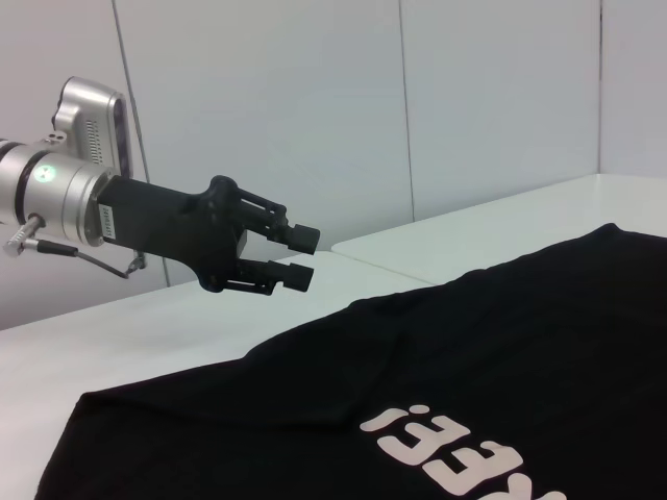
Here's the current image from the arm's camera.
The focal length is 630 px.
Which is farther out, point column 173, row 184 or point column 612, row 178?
point column 612, row 178
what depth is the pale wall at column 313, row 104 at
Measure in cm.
87.3 cm
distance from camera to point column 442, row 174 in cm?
99.8 cm
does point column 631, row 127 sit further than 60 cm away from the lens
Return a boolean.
true
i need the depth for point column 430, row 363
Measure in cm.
49.5 cm
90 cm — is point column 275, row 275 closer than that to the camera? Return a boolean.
true
